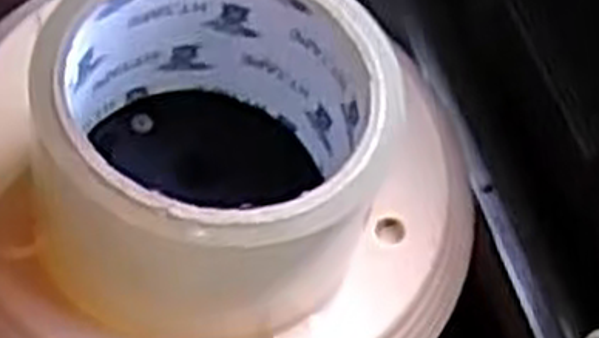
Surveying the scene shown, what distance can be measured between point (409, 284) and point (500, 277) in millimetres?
65

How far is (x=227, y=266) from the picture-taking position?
0.333 m

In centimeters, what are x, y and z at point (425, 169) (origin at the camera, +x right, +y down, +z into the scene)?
(3.6, 0.0, 36.0)

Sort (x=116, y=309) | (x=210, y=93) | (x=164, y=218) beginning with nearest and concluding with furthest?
1. (x=164, y=218)
2. (x=116, y=309)
3. (x=210, y=93)

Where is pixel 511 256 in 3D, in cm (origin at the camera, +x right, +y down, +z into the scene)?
(6.6, 2.8, 39.3)

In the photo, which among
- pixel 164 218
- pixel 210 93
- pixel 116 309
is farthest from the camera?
pixel 210 93

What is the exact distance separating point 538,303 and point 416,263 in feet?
0.214

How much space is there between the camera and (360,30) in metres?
0.323

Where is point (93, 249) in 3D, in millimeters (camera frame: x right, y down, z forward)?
(-57, 22, 334)

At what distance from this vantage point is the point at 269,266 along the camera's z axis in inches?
13.14

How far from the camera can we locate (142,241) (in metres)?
0.335

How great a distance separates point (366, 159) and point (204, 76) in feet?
0.285

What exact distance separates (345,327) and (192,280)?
0.044m

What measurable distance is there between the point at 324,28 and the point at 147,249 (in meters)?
0.076

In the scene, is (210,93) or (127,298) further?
(210,93)

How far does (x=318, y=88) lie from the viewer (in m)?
0.350

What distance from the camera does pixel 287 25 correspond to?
0.337 m

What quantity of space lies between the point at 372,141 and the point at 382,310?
61 mm

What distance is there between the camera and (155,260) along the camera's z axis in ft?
1.092

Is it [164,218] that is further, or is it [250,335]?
[250,335]

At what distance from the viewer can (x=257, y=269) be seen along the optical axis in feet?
1.094

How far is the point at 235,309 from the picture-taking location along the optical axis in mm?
329
